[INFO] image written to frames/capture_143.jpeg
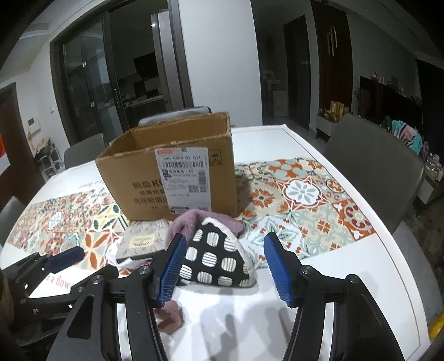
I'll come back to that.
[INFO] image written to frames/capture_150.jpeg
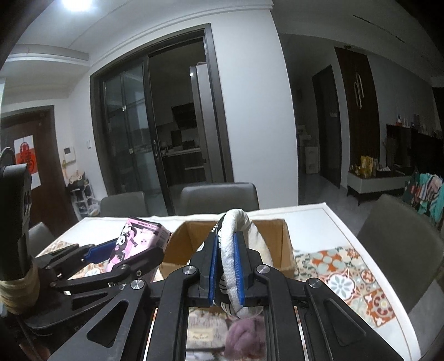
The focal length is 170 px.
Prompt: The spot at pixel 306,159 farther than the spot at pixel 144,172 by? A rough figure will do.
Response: 143 centimeters

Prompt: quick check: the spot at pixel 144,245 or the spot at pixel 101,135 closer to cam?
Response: The spot at pixel 144,245

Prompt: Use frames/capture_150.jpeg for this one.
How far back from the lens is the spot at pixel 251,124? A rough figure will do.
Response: 133 centimeters

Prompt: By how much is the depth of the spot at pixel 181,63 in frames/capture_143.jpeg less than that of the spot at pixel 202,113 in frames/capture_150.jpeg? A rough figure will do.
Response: 49 centimeters

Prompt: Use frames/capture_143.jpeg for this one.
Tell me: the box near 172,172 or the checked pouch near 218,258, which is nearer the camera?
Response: The checked pouch

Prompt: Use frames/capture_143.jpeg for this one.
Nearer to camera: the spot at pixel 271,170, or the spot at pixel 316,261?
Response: The spot at pixel 316,261

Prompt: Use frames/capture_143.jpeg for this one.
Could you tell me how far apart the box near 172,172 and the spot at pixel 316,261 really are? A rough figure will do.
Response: 25 centimeters

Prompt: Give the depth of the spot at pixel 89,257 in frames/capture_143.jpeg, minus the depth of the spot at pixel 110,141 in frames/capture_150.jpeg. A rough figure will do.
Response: -140 centimeters

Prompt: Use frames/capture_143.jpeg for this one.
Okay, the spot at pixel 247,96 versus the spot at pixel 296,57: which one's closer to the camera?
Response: The spot at pixel 247,96

